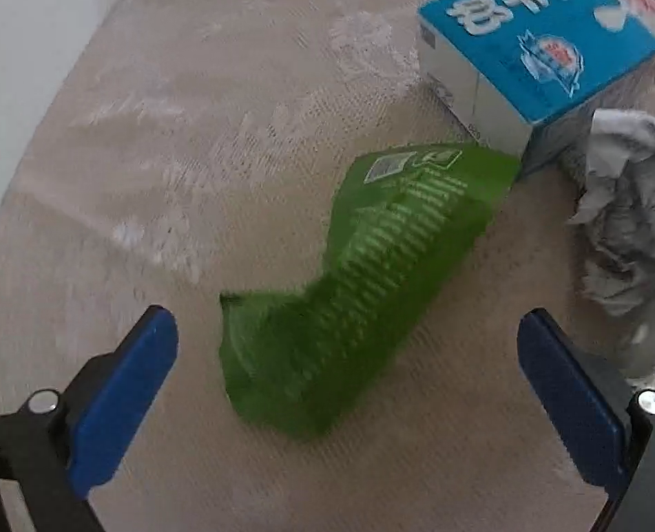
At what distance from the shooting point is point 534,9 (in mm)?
118

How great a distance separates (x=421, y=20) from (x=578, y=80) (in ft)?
0.198

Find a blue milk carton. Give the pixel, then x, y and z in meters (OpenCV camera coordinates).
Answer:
(539, 47), at (0.070, -0.070, 0.113)

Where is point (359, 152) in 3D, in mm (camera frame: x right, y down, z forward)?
(13, -45, 165)

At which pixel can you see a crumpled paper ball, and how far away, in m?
[642, 179], 0.097 m

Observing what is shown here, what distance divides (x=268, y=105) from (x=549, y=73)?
0.395 ft

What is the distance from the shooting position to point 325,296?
116 mm

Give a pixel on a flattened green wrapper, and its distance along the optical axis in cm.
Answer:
[368, 274], 11.4 cm

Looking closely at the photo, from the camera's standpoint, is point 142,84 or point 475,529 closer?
point 475,529

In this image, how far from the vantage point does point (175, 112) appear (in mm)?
189

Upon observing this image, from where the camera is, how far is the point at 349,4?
189mm

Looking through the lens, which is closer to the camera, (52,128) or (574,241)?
(574,241)

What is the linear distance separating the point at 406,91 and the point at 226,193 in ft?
0.290

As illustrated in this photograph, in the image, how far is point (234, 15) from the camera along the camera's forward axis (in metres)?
0.203

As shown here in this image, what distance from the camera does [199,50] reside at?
20.0cm

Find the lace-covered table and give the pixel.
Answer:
[230, 96]

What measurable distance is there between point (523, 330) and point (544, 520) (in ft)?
0.257

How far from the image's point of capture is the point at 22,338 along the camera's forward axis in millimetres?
171

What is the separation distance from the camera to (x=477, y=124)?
14.3 cm

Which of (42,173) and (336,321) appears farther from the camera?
(42,173)

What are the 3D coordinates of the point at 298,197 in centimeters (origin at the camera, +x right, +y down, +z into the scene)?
(-1.1, -2.6, 16.4)
